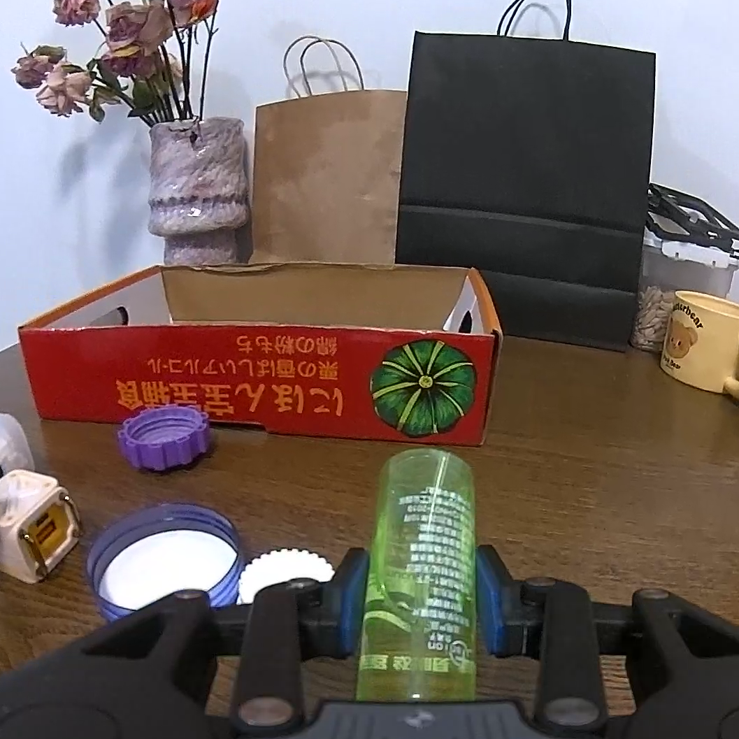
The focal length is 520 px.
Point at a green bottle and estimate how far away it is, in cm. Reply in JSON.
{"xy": [417, 627], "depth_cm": 11.1}
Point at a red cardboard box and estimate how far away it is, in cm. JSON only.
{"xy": [312, 349], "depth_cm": 28.2}
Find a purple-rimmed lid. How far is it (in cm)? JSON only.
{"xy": [165, 438], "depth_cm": 27.1}
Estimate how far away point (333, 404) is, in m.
0.300
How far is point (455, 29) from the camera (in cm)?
49.1
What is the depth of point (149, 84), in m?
0.449
